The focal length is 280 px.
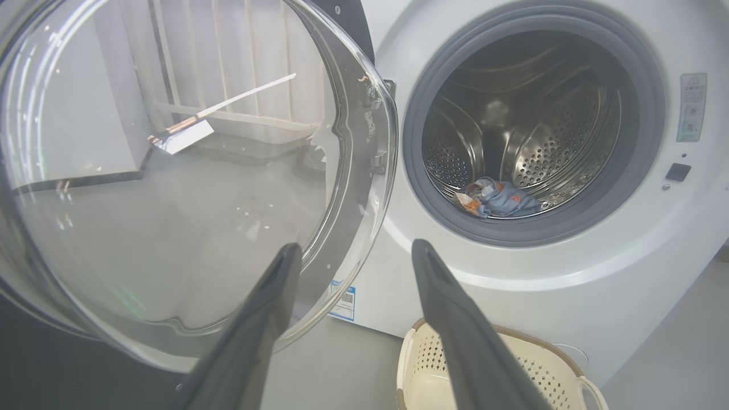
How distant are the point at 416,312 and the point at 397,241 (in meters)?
0.168

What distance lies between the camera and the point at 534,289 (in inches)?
17.48

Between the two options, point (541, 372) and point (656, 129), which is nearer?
point (656, 129)

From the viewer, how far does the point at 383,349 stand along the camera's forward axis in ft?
1.910

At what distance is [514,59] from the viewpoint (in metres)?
0.564

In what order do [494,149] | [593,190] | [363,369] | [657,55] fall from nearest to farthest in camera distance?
[657,55]
[593,190]
[363,369]
[494,149]

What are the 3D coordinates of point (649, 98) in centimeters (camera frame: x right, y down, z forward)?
(33.8, -11.9, 30.7)

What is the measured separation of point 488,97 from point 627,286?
0.447 metres

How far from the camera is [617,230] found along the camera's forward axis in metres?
0.383

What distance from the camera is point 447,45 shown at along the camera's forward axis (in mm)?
349

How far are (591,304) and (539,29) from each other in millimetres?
411

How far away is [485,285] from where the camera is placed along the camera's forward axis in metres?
0.471

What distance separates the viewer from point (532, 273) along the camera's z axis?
450mm

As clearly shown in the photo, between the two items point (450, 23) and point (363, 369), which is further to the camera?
point (363, 369)

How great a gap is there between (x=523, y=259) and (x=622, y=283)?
0.136 m

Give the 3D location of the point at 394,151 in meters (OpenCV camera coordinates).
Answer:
(0.032, -0.046, 0.270)

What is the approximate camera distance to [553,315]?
45.2 centimetres

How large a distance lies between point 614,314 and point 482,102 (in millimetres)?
477

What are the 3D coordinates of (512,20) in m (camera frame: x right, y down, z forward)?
(0.177, -0.211, 0.317)

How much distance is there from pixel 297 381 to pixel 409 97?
53.4 centimetres

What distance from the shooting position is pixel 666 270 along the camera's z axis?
366mm

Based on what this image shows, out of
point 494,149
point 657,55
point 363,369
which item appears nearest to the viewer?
point 657,55

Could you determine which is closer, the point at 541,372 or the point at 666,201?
the point at 666,201
